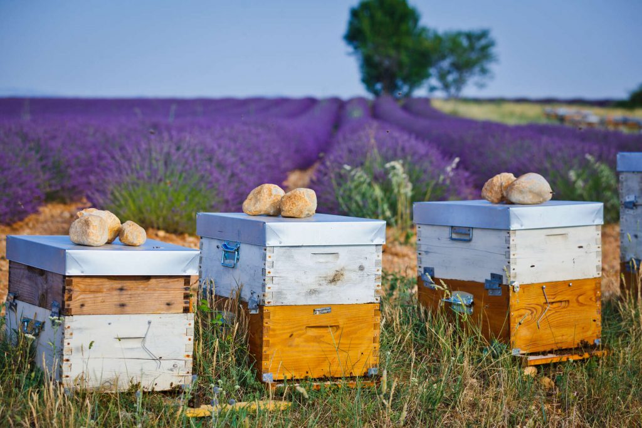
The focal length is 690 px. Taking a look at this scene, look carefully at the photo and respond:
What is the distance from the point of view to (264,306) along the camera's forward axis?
2.95 metres

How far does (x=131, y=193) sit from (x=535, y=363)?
15.6ft

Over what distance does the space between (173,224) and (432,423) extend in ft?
14.8

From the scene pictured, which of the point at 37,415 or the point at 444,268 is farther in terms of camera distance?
the point at 444,268

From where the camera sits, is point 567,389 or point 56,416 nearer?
point 56,416

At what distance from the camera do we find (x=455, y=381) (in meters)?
3.40

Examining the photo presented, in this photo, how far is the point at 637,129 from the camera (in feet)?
78.0

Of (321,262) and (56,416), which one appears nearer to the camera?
(56,416)

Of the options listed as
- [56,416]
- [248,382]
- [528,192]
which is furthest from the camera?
[528,192]

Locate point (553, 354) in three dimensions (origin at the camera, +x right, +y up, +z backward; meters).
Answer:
(1.23, -0.75, -3.64)

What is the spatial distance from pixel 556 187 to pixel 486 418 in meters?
7.47

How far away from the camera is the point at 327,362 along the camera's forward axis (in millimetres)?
3092

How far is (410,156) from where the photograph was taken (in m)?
8.77

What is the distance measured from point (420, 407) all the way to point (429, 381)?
226mm

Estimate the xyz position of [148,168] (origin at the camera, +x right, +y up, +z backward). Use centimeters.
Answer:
(-181, 48, -726)

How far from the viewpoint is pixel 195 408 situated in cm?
279

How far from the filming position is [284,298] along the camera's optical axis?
2.97 metres

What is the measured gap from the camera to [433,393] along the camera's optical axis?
3102 millimetres

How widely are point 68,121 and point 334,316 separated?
10117mm

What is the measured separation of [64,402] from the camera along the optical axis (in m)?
2.57

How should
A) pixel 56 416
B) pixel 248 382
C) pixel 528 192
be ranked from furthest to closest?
pixel 528 192 > pixel 248 382 > pixel 56 416

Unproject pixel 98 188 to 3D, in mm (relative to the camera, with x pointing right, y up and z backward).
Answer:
(-2397, 277, -7430)

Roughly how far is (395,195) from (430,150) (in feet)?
4.45
